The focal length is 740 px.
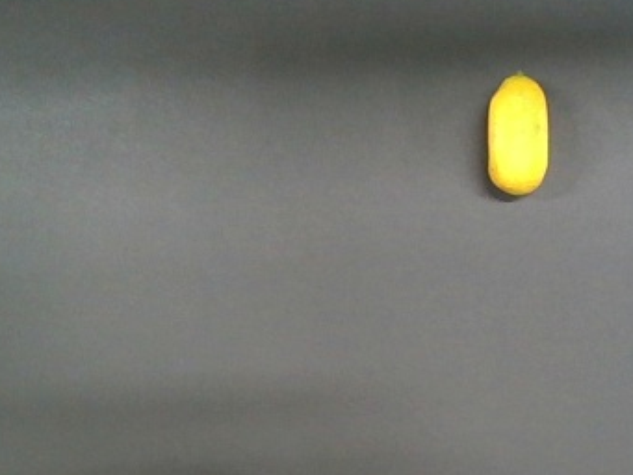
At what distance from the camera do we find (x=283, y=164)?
0.58 metres

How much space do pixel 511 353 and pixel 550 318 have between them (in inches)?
1.64

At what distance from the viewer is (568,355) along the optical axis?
560 mm

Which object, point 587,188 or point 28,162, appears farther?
point 28,162

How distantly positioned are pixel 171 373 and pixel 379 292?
18.2cm

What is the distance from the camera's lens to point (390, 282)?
0.58 m

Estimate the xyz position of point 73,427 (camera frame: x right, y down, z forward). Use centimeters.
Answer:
(-19.9, 15.8, 62.8)

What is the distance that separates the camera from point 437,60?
22.07 inches

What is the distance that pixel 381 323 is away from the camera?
581mm

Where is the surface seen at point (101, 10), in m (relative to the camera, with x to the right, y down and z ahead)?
(-0.160, -0.170, 0.598)

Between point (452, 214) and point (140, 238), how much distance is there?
24.6cm

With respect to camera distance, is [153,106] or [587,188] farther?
[153,106]

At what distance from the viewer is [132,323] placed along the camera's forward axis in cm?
61.1

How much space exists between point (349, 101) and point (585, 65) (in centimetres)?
17.9

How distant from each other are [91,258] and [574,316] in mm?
385

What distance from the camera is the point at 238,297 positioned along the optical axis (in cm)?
59.7

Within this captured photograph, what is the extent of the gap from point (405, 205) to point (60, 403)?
326mm

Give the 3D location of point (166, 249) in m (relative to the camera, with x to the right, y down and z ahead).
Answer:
(-0.118, 0.010, 0.603)

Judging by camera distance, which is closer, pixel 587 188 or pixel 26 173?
pixel 587 188

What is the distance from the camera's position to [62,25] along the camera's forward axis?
60.4 centimetres

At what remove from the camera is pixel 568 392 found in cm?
56.3
